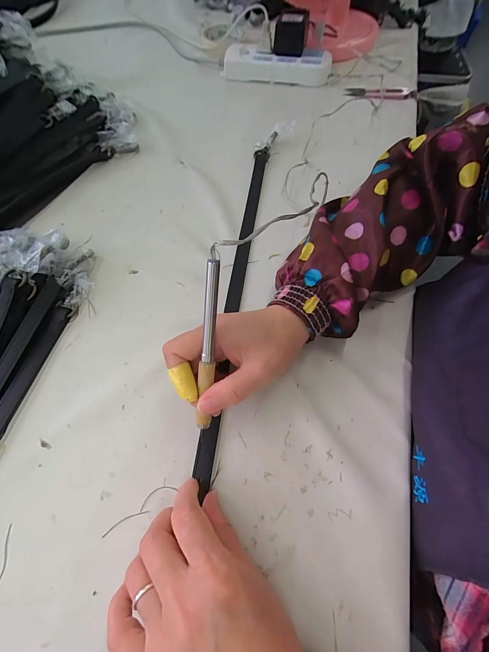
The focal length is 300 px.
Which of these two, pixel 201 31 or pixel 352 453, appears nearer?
pixel 352 453

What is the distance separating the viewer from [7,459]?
24.4cm

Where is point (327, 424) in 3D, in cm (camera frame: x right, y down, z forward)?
(7.2, 8.5, 25.5)

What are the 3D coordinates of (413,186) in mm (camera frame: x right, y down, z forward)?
(153, -127, 268)

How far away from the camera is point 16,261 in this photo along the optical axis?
29.9 centimetres

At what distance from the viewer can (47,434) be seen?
253 mm

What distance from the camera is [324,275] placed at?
246 millimetres

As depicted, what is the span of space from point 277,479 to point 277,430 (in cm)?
3.7

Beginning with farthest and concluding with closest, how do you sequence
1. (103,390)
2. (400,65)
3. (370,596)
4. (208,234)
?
(400,65) > (208,234) > (103,390) > (370,596)

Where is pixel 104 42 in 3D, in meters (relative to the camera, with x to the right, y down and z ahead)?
(-0.301, -0.610, 0.635)

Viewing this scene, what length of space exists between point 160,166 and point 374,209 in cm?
31.1

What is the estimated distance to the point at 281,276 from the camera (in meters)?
0.288

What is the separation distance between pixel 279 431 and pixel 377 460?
0.267 feet

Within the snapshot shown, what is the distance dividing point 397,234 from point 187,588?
308mm

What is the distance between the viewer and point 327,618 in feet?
0.650

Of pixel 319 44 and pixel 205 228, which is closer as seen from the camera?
pixel 205 228

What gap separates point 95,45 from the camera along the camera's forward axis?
0.643 metres

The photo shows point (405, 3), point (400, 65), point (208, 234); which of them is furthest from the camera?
point (405, 3)

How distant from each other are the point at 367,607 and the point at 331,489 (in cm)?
7.1

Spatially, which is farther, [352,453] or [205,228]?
[205,228]

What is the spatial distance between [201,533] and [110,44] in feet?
2.949

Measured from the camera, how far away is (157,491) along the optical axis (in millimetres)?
234

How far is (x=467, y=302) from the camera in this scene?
228 mm
